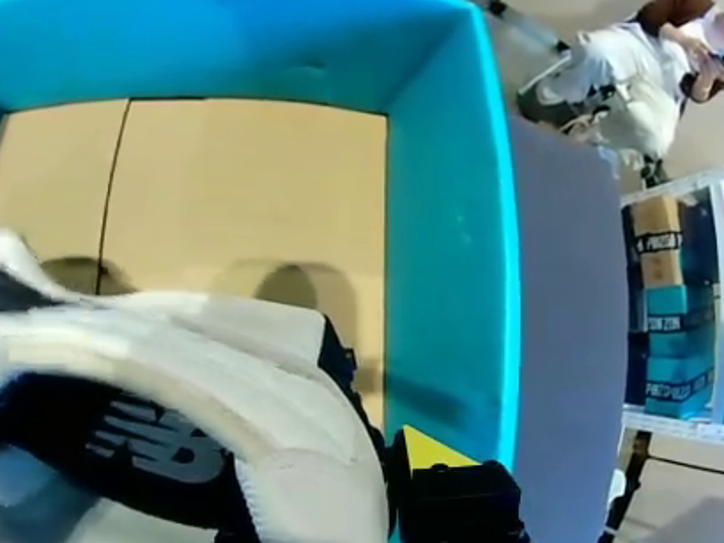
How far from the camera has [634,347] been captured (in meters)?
0.985

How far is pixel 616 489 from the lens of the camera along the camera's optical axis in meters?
1.204

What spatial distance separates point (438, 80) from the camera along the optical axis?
0.205m

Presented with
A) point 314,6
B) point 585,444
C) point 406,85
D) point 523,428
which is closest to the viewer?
point 314,6

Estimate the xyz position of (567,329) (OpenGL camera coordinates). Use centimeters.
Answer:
(20.4, -5.6, -32.8)

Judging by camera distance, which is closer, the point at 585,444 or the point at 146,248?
the point at 146,248

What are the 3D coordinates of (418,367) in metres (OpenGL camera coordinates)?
(0.034, -0.057, -0.216)

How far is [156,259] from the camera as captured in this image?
228mm

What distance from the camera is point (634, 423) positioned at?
2.921 ft

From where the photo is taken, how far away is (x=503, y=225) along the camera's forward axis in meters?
0.149

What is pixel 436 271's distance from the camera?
20.3 centimetres

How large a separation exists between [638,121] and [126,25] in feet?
4.369

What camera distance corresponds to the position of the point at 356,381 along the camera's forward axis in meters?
0.257

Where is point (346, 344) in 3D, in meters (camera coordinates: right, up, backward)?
(-0.011, -0.051, -0.259)

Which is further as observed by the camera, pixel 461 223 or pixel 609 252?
pixel 609 252

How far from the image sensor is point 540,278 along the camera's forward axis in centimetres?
32.4

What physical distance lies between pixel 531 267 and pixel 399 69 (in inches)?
8.32

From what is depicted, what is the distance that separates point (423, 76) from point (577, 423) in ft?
1.177

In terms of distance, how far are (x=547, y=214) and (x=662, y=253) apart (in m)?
0.920

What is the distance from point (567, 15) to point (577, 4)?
0.100 m

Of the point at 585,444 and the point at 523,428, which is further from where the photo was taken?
the point at 585,444

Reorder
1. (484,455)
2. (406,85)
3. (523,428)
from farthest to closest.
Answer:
(523,428) > (406,85) > (484,455)

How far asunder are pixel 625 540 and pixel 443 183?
1.941 metres
